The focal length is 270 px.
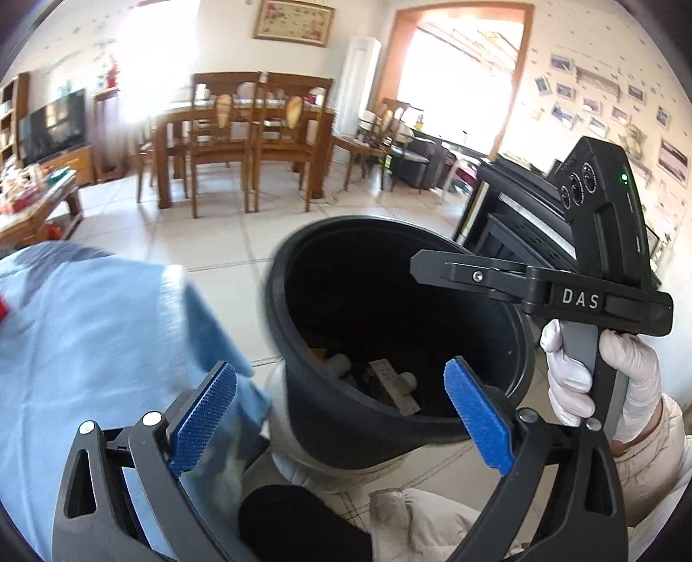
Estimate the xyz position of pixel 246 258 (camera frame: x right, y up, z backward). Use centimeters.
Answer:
(-51.7, 16.7, -138.9)

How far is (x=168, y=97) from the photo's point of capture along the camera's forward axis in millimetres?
2039

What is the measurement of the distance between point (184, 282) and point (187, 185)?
2.171 m

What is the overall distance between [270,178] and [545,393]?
9.003ft

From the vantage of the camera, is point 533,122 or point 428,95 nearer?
point 533,122

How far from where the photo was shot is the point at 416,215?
7.810 feet

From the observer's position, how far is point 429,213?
251.2cm

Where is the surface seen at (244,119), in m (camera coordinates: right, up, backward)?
(-0.628, 1.106, -1.401)

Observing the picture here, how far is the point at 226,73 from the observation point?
1.025 meters

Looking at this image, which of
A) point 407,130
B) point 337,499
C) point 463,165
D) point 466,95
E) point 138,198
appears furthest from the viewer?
point 466,95

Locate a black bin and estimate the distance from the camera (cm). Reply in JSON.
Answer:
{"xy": [277, 303], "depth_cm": 18.9}

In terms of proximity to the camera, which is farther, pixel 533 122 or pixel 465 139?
pixel 465 139

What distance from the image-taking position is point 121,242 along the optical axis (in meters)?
1.276

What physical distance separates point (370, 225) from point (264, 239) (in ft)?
4.418

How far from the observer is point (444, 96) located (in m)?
3.206

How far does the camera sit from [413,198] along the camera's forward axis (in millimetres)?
2741

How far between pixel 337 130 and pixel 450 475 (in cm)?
356.4

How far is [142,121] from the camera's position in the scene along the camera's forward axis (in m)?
1.365
